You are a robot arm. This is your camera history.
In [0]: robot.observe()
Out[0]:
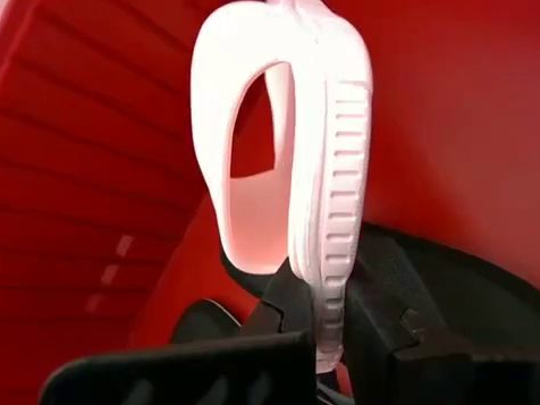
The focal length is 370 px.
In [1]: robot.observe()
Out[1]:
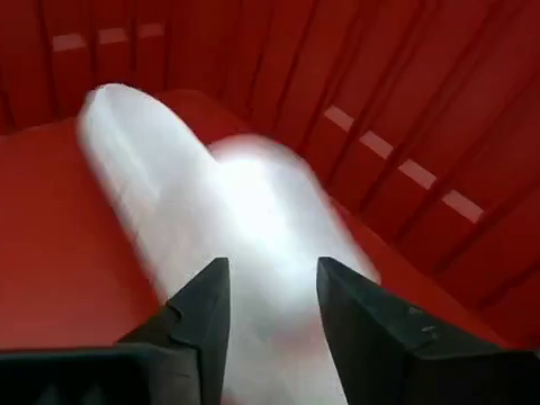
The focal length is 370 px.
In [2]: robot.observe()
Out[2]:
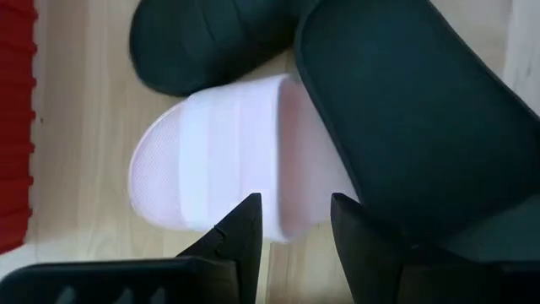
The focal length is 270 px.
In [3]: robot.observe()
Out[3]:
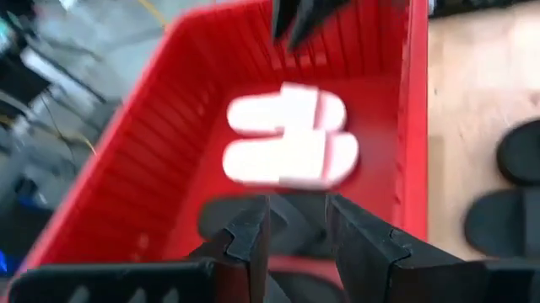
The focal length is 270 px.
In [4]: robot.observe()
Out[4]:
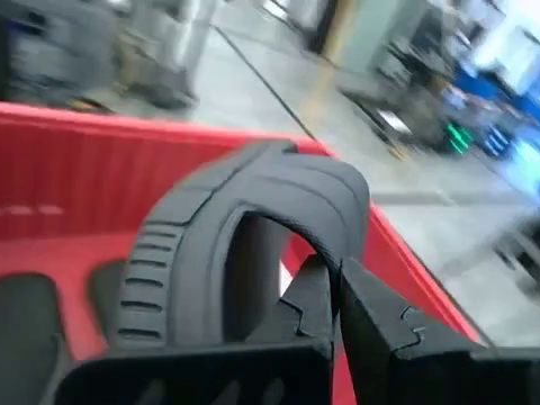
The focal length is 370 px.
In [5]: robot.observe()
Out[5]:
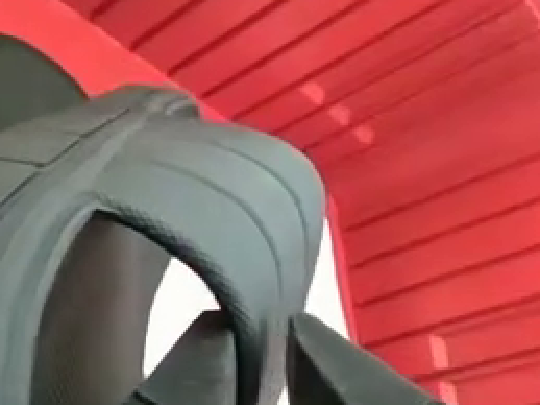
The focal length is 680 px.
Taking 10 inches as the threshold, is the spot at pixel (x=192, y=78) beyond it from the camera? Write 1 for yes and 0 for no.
1
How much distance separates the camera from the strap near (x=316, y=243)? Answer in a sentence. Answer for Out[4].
The z-distance from the camera to the strap near (x=316, y=243) is 3.9 inches.
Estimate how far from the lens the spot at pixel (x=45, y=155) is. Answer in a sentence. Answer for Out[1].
The distance from the camera to the spot at pixel (x=45, y=155) is 9.3 inches.
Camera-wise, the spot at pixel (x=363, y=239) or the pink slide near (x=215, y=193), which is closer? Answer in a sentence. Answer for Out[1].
Comparing the spot at pixel (x=363, y=239) and the pink slide near (x=215, y=193), the smaller distance from the camera belongs to the pink slide near (x=215, y=193).
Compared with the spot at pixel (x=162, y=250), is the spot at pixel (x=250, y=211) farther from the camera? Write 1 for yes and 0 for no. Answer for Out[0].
0
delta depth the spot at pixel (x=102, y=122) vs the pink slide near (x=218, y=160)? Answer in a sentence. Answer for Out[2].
The spot at pixel (x=102, y=122) sits deeper in the scene than the pink slide near (x=218, y=160), by 3.2 inches.
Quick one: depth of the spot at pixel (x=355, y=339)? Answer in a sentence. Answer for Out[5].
Relative to the camera, the spot at pixel (x=355, y=339) sits at a depth of 19.3 inches.
